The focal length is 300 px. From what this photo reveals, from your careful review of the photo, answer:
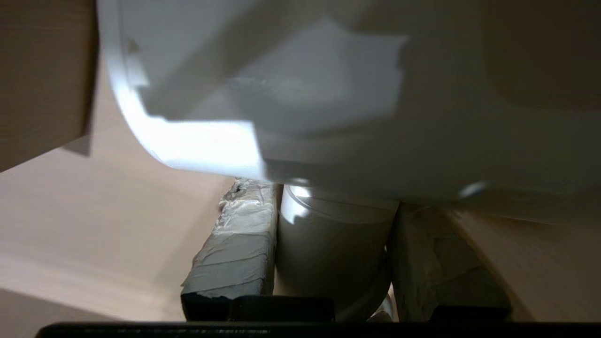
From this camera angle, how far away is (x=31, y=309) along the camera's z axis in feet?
0.776

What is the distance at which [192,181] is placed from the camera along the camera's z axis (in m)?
0.199

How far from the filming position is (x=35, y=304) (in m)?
0.237

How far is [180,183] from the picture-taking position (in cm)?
19.9

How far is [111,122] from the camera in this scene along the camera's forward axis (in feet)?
0.610

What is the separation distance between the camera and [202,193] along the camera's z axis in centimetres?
20.2
